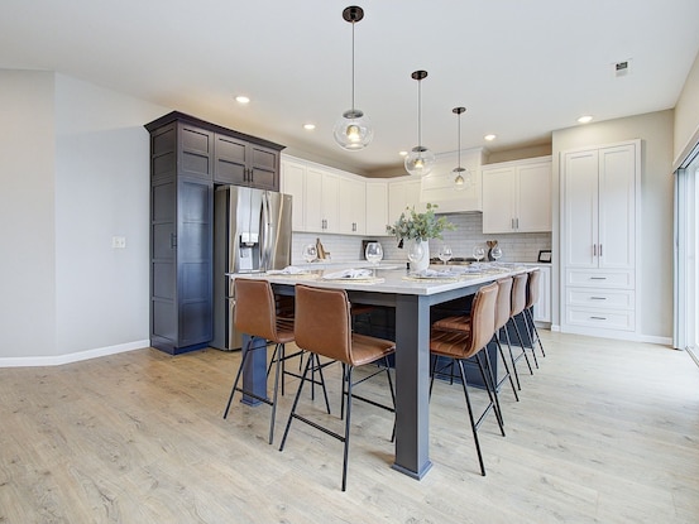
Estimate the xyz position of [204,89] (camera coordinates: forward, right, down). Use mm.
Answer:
(3663, -1458, -1736)

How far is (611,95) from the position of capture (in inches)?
154

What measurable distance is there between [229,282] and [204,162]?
130 centimetres

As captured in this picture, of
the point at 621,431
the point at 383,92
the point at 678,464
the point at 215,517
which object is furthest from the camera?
the point at 383,92

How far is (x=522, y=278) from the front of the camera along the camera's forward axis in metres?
2.96

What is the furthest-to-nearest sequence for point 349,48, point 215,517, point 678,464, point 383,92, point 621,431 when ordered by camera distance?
point 383,92, point 349,48, point 621,431, point 678,464, point 215,517

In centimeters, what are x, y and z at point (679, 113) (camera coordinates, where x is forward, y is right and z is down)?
(395, 346, -157)

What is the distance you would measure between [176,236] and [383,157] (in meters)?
3.94

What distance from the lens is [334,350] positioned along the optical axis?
175cm

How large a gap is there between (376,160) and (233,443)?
561 centimetres

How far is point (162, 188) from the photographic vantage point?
386 centimetres

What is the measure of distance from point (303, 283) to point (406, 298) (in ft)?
1.87

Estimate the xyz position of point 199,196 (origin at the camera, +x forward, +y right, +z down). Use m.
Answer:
(3.87, -1.59, -0.70)

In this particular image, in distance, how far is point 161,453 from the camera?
1.90 meters

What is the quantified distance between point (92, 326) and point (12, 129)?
6.40 feet

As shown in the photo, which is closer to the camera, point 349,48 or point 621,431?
point 621,431

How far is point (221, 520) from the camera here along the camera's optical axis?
1436mm

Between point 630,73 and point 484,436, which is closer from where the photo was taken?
point 484,436

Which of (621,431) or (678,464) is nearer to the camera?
(678,464)

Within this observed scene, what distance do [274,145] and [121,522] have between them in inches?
156

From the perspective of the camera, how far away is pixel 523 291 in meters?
3.05

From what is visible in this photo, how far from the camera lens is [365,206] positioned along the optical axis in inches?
261

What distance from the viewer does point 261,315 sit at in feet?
6.97
